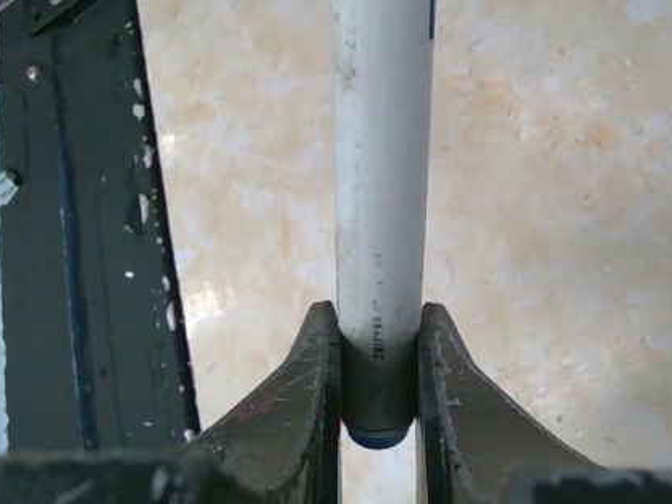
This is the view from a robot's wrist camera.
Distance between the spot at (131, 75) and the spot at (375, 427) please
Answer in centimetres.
34.3 centimetres
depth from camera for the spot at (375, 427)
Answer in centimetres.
12.2 centimetres
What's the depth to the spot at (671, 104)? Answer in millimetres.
243 millimetres
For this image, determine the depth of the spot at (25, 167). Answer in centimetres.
43.8 centimetres
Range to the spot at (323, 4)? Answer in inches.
13.7 inches
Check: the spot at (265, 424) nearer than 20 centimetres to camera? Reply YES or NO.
YES
